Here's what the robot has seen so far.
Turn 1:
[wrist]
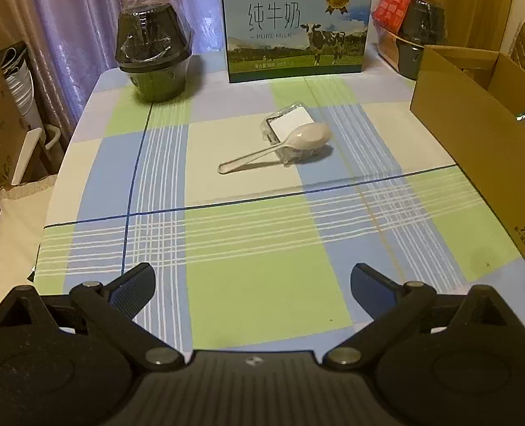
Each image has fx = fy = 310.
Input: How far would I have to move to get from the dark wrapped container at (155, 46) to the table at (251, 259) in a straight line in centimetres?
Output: My estimate is 35.1 centimeters.
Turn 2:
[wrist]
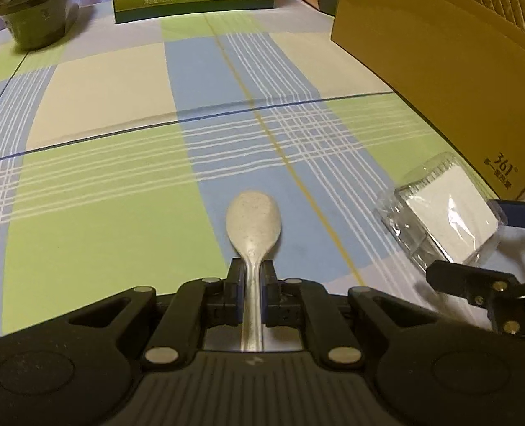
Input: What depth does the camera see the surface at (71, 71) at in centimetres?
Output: Depth: 29.2 centimeters.
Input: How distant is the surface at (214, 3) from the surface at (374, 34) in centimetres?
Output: It comes to 26.7 centimeters.
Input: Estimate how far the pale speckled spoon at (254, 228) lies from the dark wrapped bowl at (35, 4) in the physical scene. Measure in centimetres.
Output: Estimated: 41.8 centimeters.
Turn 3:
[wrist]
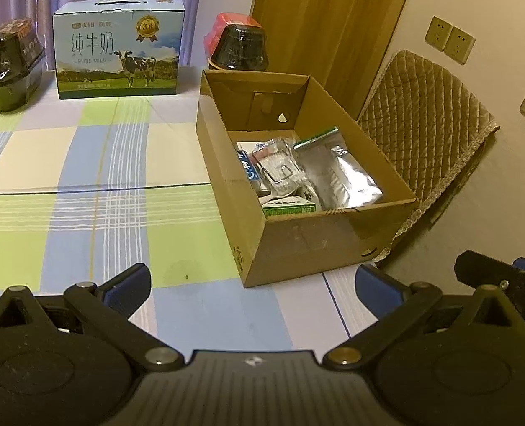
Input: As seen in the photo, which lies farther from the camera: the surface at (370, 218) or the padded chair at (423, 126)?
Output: The padded chair at (423, 126).
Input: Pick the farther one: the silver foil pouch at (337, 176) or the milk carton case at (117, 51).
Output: The milk carton case, by depth.
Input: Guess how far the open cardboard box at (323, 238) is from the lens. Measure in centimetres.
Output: Looks like 34.4 centimeters.
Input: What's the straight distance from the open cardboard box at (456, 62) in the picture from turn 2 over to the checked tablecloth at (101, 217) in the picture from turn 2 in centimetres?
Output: Roughly 33.0 centimeters.
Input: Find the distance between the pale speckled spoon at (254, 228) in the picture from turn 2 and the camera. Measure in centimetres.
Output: The depth is 17.1 centimeters.
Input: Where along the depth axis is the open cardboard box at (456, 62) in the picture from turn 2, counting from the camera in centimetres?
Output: About 23.0 centimeters from the camera.
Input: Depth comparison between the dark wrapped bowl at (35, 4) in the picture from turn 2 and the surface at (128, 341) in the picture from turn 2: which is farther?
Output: The dark wrapped bowl at (35, 4) in the picture from turn 2, it's more distant.
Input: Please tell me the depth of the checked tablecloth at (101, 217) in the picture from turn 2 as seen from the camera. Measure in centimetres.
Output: Approximately 18.7 centimeters.
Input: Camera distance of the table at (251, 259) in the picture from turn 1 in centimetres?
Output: The table at (251, 259) in the picture from turn 1 sits about 32.2 centimeters away.
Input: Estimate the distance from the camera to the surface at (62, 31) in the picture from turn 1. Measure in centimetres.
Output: I'd estimate 104.5 centimeters.
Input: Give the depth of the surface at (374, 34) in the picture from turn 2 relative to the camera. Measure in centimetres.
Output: Roughly 31.8 centimeters.
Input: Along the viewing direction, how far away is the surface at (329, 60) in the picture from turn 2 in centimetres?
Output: Approximately 35.3 centimeters.
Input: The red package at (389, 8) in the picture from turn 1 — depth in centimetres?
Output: I'd say 50.5 centimeters.
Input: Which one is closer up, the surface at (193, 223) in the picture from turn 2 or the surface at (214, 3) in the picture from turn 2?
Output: The surface at (193, 223) in the picture from turn 2 is closest.
